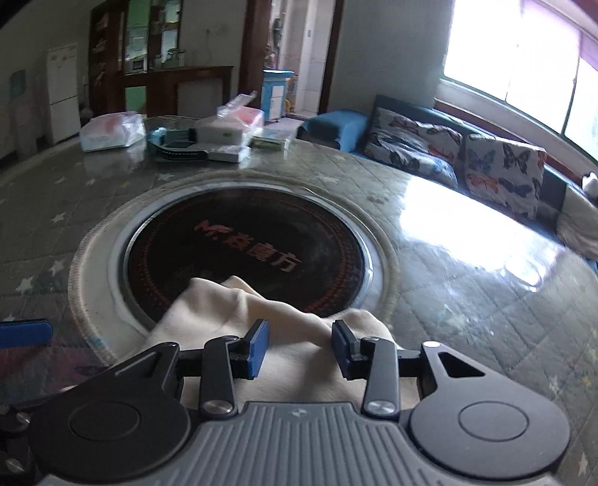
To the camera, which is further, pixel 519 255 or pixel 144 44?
pixel 144 44

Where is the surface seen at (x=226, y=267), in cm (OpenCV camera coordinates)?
(-6.2, 0.8, 23.4)

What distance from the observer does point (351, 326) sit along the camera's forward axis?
0.162 metres

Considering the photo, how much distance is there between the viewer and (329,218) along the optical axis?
31.5 cm

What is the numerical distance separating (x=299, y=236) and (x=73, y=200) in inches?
12.41

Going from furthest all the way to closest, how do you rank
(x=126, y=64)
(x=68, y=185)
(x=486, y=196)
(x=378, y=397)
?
(x=126, y=64), (x=486, y=196), (x=68, y=185), (x=378, y=397)

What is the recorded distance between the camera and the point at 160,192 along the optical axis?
31.9 centimetres

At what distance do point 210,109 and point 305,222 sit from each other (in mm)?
2500

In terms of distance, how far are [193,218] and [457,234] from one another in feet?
1.076

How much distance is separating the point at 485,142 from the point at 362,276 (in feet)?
5.837

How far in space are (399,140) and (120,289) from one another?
5.583 ft

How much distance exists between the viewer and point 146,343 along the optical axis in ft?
0.472

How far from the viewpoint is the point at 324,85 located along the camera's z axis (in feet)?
6.019

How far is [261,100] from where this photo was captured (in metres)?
2.298

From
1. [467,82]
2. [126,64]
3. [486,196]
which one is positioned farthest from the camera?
[126,64]

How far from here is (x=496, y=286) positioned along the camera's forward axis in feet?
0.839

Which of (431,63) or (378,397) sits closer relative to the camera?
(378,397)

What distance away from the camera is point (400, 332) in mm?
194

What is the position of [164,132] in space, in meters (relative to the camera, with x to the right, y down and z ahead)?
(-0.233, -0.219, 0.407)

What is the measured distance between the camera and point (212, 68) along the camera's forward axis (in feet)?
6.087

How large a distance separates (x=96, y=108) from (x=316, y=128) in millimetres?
3668

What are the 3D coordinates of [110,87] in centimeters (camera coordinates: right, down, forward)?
(-257.7, -233.8, 260.0)
